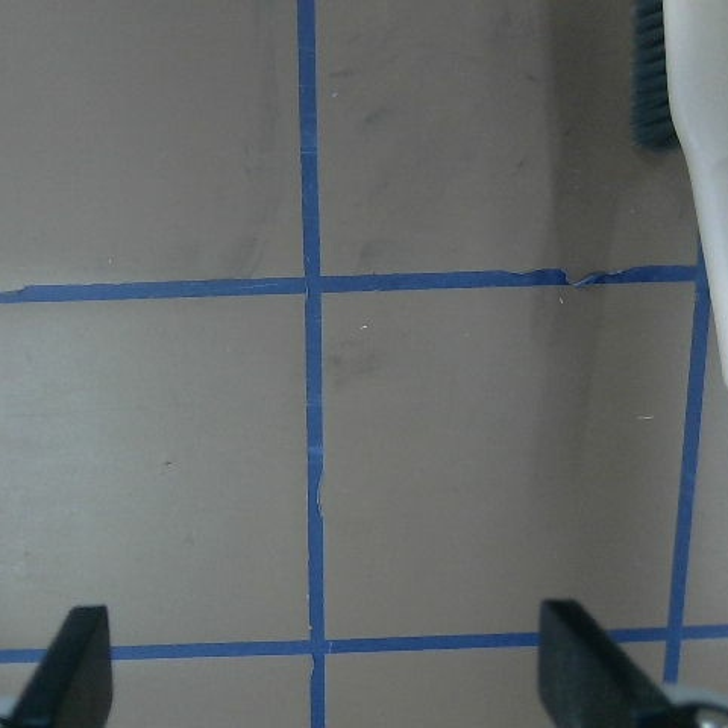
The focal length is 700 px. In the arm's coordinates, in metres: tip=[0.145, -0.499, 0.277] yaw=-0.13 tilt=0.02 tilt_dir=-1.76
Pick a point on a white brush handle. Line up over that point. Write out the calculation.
White brush handle: at (706, 31)
Spot straight below the gripper: (289, 406)
Gap right in the picture ≈ 0.211 m
Gap up in the picture ≈ 0.198 m
Picture right, in the arm's axes = (cos(yaw), sin(yaw)) = (cos(-0.13), sin(-0.13)) = (0.992, -0.130)
Picture up, in the arm's axes = (-sin(yaw), cos(yaw)) = (0.130, 0.992)
Move = gap right * picture right + gap up * picture up = 0.211 * (0.992, -0.130) + 0.198 * (0.130, 0.992) = (0.235, 0.169) m
Target = tip + move = (0.145, -0.499) + (0.235, 0.169) = (0.380, -0.330) m
Length of the move = sqrt(0.235^2 + 0.169^2) = 0.289 m
Already lined up (within 0.02 m)? 0.289 >= 0.02, so no
